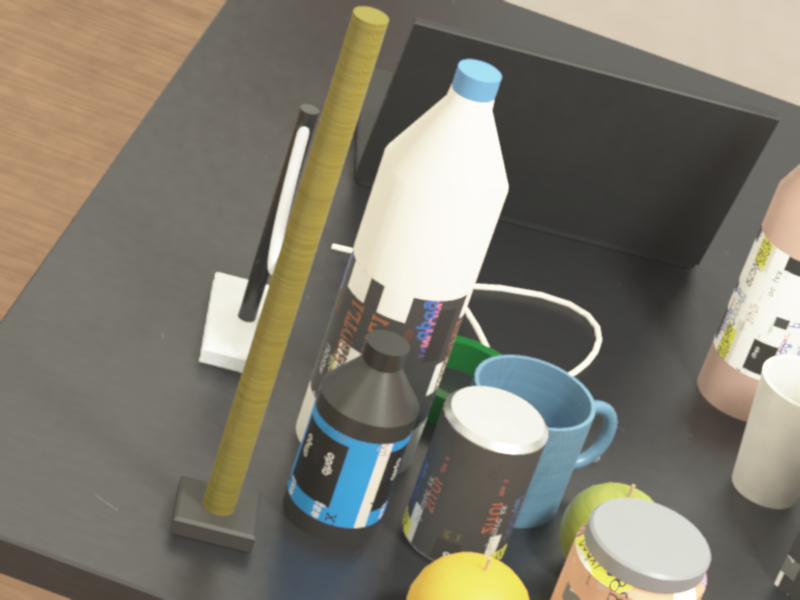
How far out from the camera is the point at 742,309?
6.661ft

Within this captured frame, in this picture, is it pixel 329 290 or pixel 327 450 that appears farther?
pixel 329 290

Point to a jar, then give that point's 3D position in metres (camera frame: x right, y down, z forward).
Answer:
(635, 555), at (0.150, 0.162, 1.645)

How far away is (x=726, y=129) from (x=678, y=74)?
0.481m

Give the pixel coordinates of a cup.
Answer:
(772, 438)

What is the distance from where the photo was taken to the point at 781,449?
193.1 centimetres

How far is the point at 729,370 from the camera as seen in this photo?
2049 millimetres

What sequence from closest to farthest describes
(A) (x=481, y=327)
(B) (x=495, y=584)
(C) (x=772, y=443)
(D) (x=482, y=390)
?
(B) (x=495, y=584) → (D) (x=482, y=390) → (C) (x=772, y=443) → (A) (x=481, y=327)

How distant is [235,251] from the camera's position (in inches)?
81.00

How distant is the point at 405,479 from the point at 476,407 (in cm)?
12.5

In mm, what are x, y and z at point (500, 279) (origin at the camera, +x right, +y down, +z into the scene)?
(83, -17, 2141)

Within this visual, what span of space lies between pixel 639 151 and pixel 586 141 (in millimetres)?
45

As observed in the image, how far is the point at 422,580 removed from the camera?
1.667 metres

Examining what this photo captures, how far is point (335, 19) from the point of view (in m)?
2.469

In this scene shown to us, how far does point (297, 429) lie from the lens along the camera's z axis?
186.8cm

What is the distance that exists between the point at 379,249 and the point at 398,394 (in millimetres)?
104

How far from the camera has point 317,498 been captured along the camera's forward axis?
5.760 feet

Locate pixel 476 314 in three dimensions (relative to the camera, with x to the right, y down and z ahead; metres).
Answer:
(0.061, 0.012, 2.082)

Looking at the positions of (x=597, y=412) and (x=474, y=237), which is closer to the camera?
(x=474, y=237)
